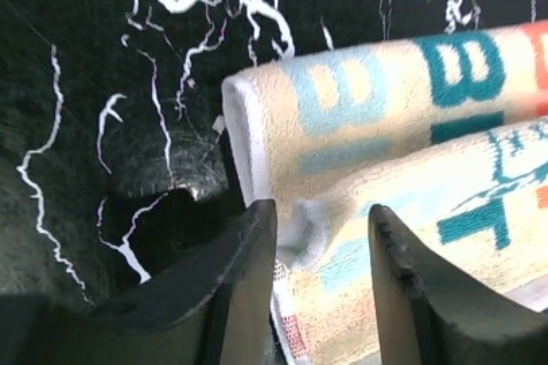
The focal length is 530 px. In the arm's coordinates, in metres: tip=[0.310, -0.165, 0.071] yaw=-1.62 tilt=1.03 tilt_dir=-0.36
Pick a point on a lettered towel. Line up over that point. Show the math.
Lettered towel: at (310, 120)
Going straight down, the gripper lands at: (299, 219)
Error right in the image ≈ 0.008 m
Error up in the image ≈ 0.033 m
Image right, in the arm's axes = (cos(yaw), sin(yaw)) = (cos(-1.62), sin(-1.62)) = (-0.049, -0.999)
Image up, in the arm's axes = (-sin(yaw), cos(yaw)) = (0.999, -0.049)
Move = error right × image right + error up × image up = 0.008 × (-0.049, -0.999) + 0.033 × (0.999, -0.049) = (0.033, -0.010) m
New position = tip + move = (0.310, -0.165) + (0.033, -0.010) = (0.343, -0.175) m
Length of the move = √(0.033² + (-0.010)²) = 0.034 m
Lined up before the move (within 0.02 m)? 0.034 ≥ 0.02, so no
